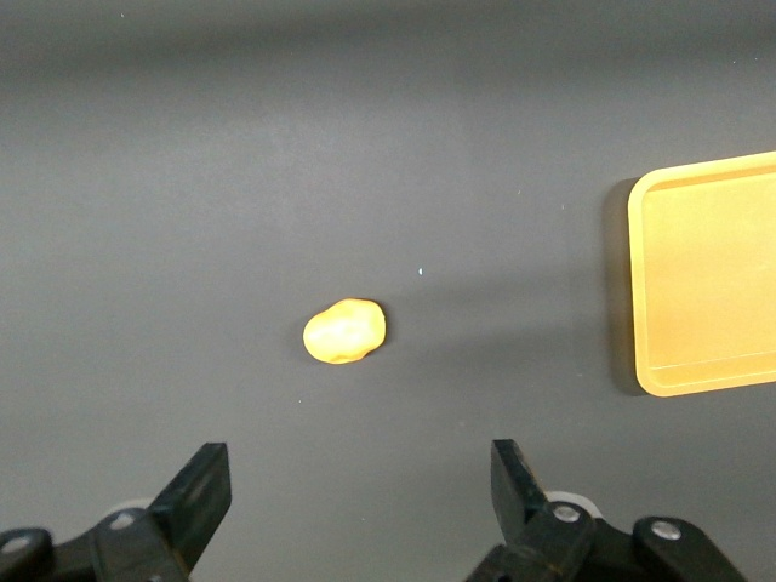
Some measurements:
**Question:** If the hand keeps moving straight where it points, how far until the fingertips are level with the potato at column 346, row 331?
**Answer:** Close to 356 mm.

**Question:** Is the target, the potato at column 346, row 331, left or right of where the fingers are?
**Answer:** Pretty sure it's left.

